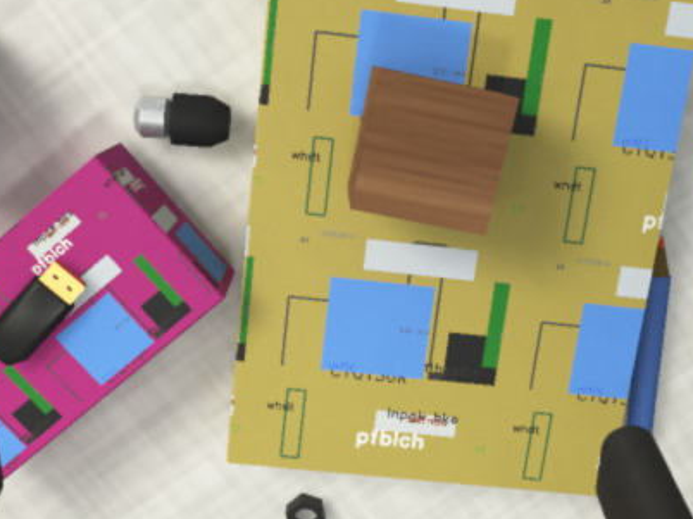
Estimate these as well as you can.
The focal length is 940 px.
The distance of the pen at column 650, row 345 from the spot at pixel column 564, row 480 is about 6.6 cm.
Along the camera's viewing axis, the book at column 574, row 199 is 36.1 cm out.
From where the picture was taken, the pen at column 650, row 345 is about 39.0 cm away.
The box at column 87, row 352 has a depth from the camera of 35.0 cm.
